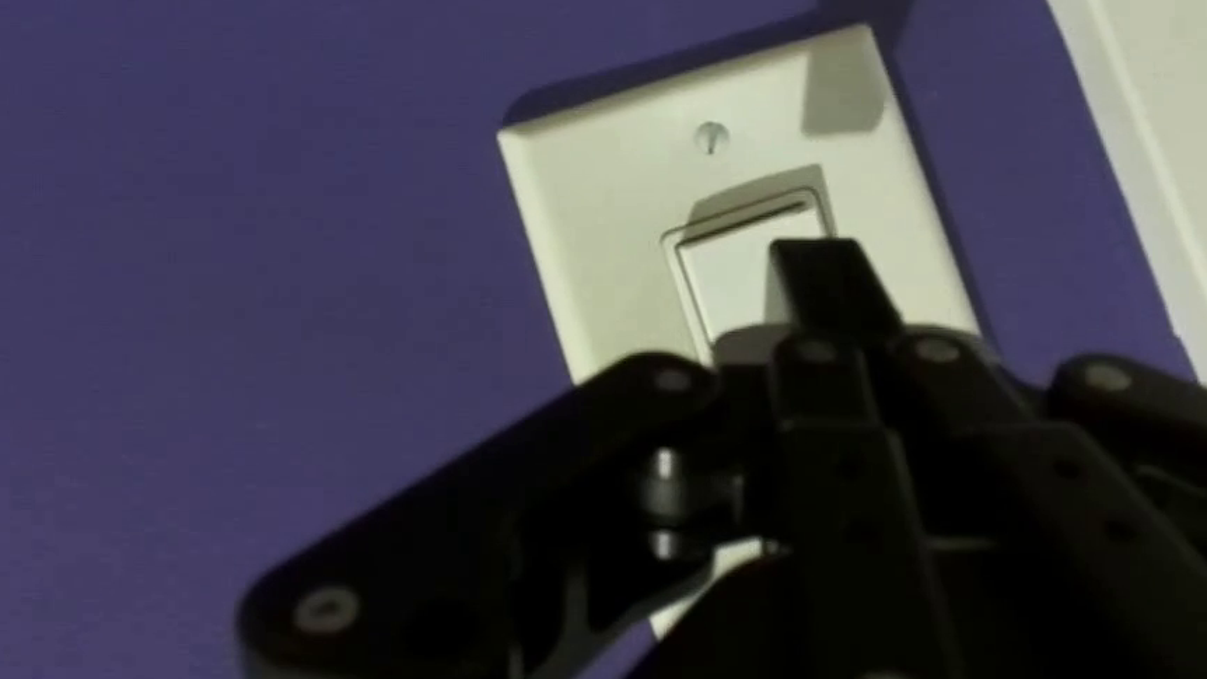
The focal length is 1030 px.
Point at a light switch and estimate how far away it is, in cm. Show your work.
Pixel: (616, 220)
Edges: (542, 281), (924, 171)
Span in pixels = sqrt((924 - 542)^2 + (281 - 171)^2) = 398 px
Real span: about 8.1 cm
Distance from the camera = focal length * real span / span in pixels = 1030 * 8.1 / 398 = 21.0 cm
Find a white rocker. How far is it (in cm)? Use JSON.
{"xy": [730, 275], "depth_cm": 20.7}
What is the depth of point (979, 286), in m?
0.21
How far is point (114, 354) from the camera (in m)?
0.20
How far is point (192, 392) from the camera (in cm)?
19.7
